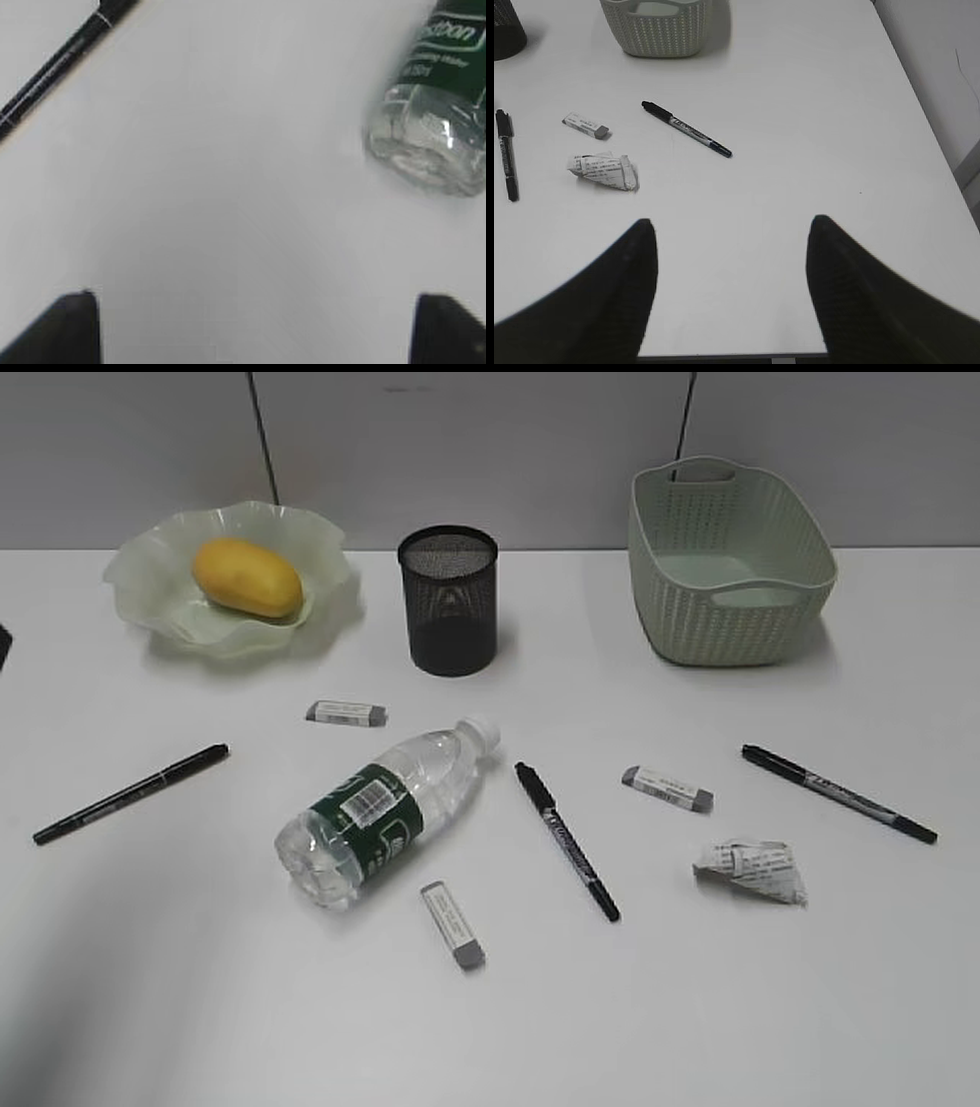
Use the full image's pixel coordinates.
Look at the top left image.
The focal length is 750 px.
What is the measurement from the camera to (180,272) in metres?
0.340

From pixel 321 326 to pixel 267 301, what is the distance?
0.089ft

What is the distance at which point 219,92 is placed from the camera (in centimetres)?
35.3

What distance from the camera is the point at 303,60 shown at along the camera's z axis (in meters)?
0.362

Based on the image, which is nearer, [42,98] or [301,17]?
[42,98]

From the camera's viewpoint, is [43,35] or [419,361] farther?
[43,35]

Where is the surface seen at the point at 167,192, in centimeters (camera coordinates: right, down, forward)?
(-3.4, 0.4, 34.3)

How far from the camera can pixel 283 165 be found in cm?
35.4

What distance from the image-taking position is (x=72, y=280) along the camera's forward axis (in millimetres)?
332

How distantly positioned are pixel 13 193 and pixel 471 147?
0.198 meters

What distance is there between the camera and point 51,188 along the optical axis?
335mm

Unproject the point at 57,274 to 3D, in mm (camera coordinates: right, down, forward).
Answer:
(-81, 40, 332)

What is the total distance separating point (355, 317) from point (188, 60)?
14.3cm

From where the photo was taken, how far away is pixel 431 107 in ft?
1.040

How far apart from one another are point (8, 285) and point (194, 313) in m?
0.081

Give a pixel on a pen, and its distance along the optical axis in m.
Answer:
(68,54), 0.335 m

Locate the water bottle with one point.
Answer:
[483,54]

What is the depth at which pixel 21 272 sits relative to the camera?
329 mm
